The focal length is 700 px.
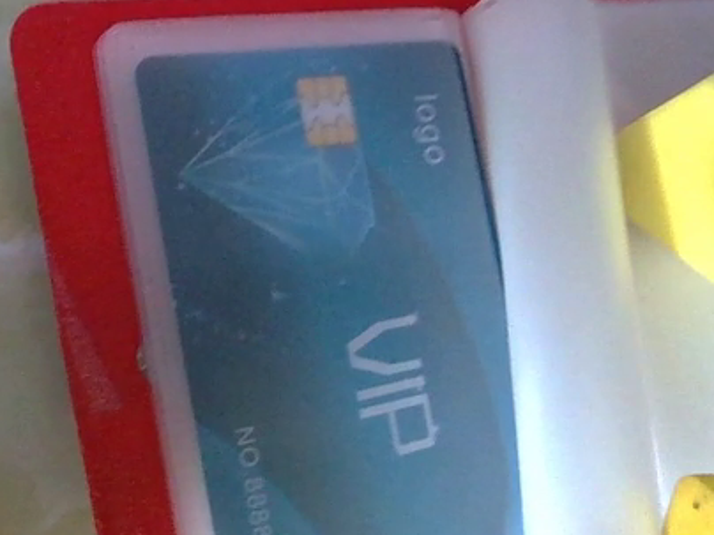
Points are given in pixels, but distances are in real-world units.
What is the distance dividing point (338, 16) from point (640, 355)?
0.07 m

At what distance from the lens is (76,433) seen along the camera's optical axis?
3.96 inches

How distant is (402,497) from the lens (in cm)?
10.5

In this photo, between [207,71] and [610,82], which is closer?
[207,71]

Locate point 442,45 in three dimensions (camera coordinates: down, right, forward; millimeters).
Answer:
(-37, 14, 116)

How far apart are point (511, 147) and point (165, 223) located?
5.6 cm

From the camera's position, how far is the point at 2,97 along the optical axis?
10.2 cm

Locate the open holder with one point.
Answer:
(73, 324)

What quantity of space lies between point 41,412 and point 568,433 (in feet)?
0.26

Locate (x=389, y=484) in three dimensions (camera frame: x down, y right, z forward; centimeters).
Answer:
(3.2, 0.5, 10.5)

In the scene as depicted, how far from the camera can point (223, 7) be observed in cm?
10.7

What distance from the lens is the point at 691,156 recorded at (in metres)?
0.10

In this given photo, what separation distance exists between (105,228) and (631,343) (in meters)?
0.08

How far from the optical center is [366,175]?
0.357 feet

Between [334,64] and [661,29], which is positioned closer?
[334,64]

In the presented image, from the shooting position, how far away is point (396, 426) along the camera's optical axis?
106 millimetres

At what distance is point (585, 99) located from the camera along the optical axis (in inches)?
4.44
